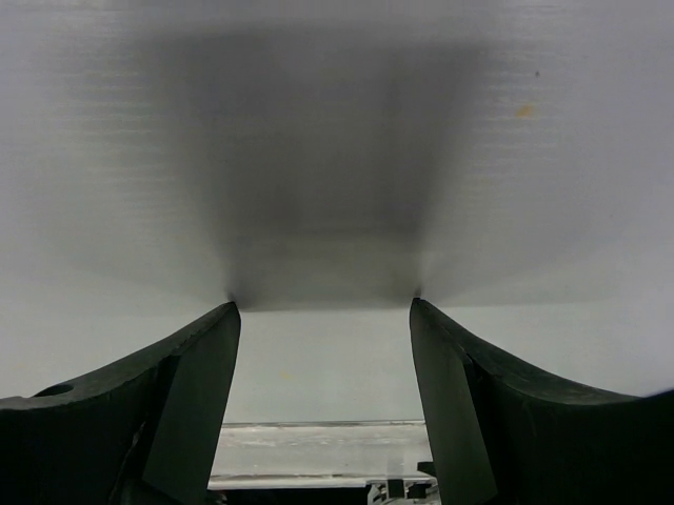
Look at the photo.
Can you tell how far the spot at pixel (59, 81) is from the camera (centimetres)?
I'd say 7.4 cm.
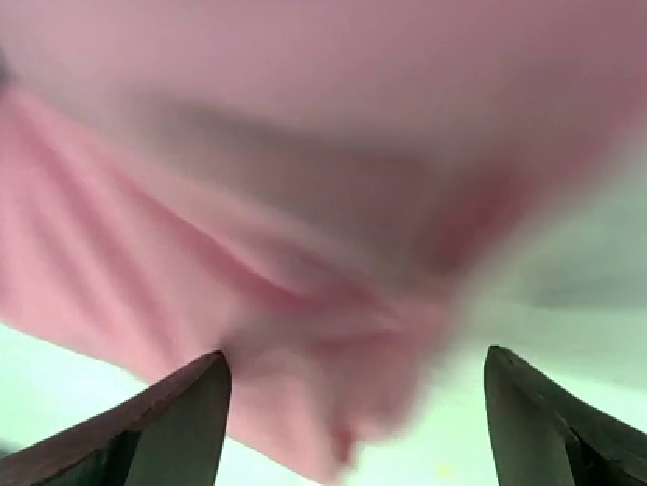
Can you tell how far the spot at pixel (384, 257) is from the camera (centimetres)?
I'd say 15.9 cm.
